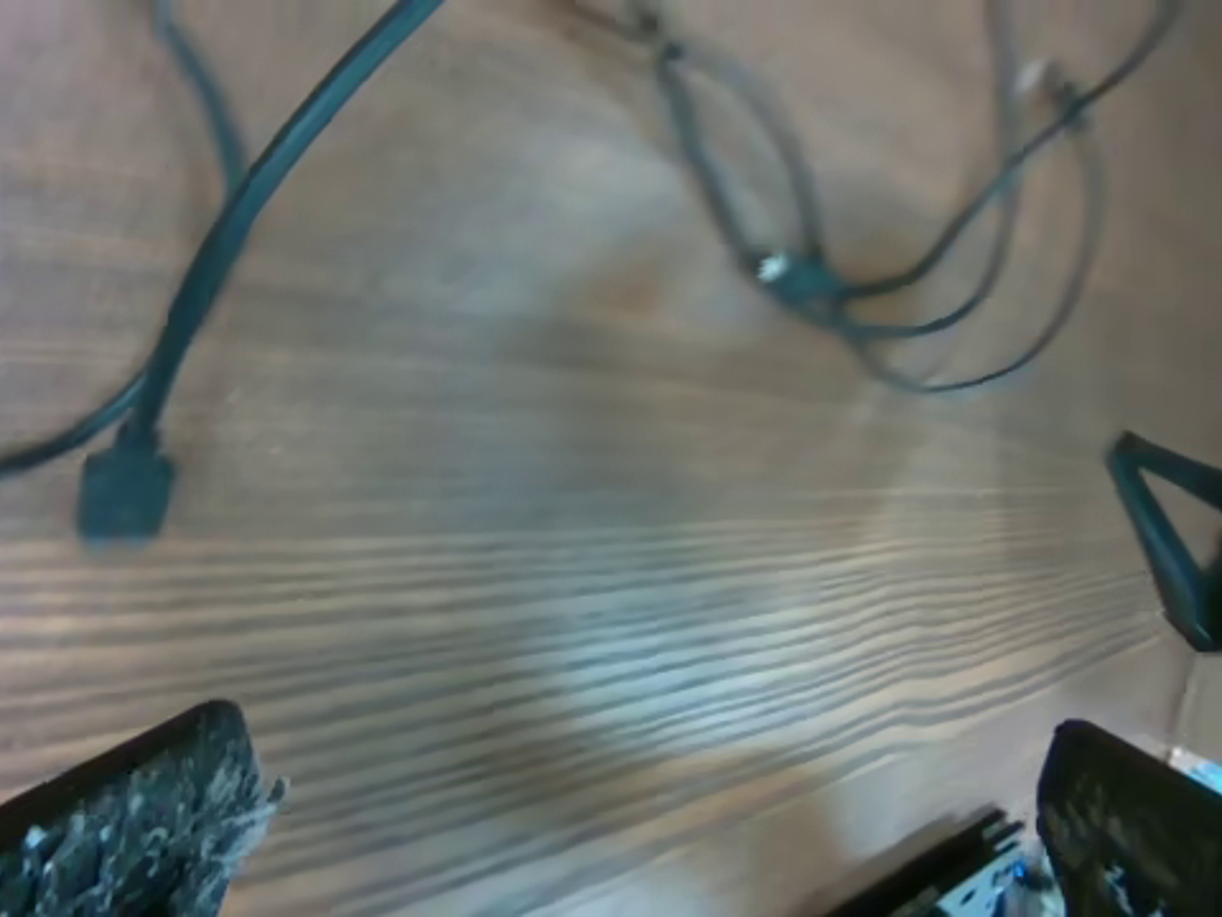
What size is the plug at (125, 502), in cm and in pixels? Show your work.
Actual size: about 2.2 cm
Edge pixels: (121, 541), (132, 440)
Size in pixels = sqrt((132 - 121)^2 + (541 - 440)^2) = 102 px
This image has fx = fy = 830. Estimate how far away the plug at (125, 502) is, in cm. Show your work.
Distance = focal length * actual size / size in pixels = 830 * 2.2 / 102 = 17.9 cm
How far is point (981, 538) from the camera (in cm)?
43.5
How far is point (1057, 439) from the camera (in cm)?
47.0
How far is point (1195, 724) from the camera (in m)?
0.79
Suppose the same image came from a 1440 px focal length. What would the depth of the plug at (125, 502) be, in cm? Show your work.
Distance = focal length * actual size / size in pixels = 1440 * 2.2 / 102 = 31.1 cm
